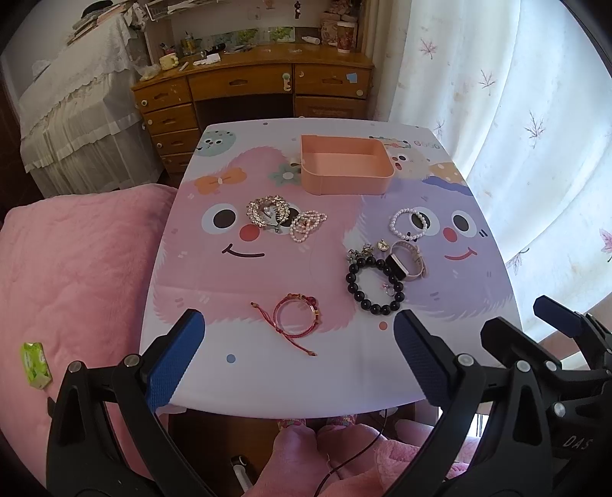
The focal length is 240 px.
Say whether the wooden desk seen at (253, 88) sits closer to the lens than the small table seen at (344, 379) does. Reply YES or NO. NO
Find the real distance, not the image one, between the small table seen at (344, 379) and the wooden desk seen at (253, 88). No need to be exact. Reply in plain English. Straight-line distance, the small table seen at (344, 379) to the wooden desk seen at (253, 88): 111 centimetres.
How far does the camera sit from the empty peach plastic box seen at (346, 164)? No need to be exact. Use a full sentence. Along the camera's viewing axis, the empty peach plastic box seen at (346, 164) is 48 centimetres out.
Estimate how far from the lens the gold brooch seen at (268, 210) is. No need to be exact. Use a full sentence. From the viewpoint of this photo, the gold brooch seen at (268, 210) is 41 centimetres away.
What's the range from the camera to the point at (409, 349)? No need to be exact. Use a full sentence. The estimated depth of the point at (409, 349) from the camera is 9 centimetres.
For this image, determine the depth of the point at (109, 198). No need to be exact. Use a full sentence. The point at (109, 198) is at a depth of 61 centimetres.
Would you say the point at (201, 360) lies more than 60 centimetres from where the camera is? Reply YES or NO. NO
